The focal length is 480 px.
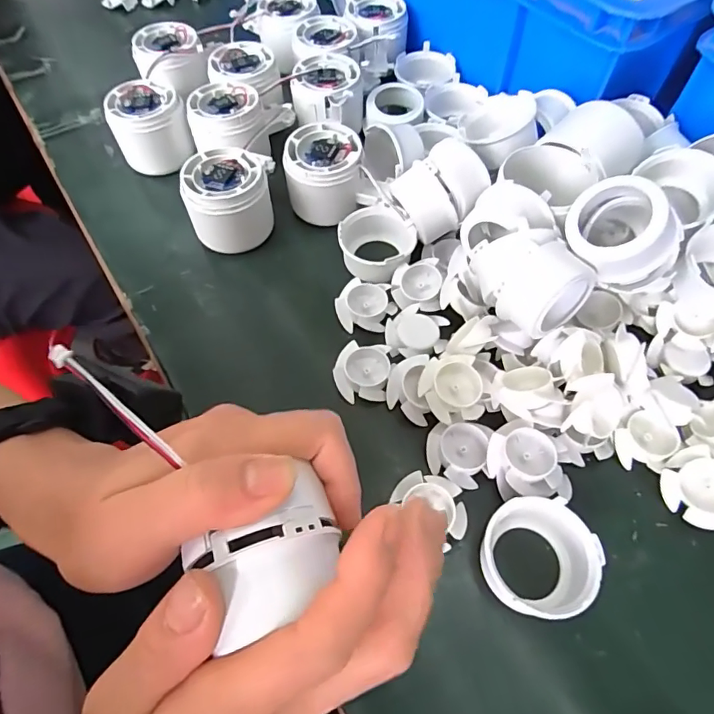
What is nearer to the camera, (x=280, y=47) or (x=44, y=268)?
(x=280, y=47)

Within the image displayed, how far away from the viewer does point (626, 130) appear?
301mm

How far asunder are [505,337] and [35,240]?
0.582m

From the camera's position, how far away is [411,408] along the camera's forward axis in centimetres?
28.3

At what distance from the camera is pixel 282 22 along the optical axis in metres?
0.427

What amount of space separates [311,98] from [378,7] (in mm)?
143

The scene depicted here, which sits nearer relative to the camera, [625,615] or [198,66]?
[625,615]

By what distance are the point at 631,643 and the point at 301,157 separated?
1.150 feet

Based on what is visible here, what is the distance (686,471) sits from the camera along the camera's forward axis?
0.848 feet

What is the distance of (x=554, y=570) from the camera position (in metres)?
0.251

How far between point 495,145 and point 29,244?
558 mm

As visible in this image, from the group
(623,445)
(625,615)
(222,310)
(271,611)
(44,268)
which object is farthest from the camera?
(44,268)

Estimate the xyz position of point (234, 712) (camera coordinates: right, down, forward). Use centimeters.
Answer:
(-3.5, 10.1, 13.7)

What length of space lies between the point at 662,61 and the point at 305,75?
0.265 m

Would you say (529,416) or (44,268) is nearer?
(529,416)

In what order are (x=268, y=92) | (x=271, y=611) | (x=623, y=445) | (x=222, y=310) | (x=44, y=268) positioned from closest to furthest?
(x=271, y=611) → (x=623, y=445) → (x=222, y=310) → (x=268, y=92) → (x=44, y=268)

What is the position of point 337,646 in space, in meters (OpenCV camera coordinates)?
(-0.005, 0.080, 0.133)

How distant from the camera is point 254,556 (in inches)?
5.97

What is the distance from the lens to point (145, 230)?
380 millimetres

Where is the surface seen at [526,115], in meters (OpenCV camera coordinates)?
(0.113, -0.161, 0.323)

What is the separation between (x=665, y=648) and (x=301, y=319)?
27.9 centimetres

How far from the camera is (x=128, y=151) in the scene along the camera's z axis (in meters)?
0.386

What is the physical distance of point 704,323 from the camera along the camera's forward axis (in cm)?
28.9
